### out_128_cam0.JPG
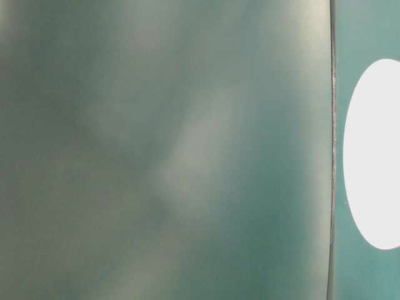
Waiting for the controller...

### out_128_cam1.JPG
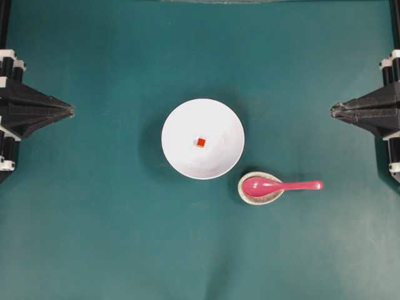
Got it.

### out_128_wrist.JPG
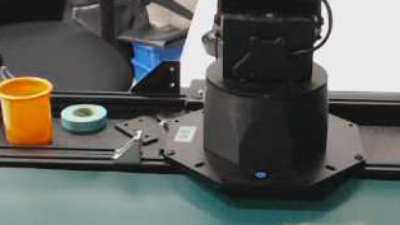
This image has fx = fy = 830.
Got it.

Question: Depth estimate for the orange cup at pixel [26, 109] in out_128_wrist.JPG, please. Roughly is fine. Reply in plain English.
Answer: Seen from the camera, the orange cup at pixel [26, 109] in out_128_wrist.JPG lies at a depth of 806 mm.

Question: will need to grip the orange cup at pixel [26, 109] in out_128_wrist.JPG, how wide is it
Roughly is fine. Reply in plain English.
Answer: The orange cup at pixel [26, 109] in out_128_wrist.JPG has a width of 48 mm.

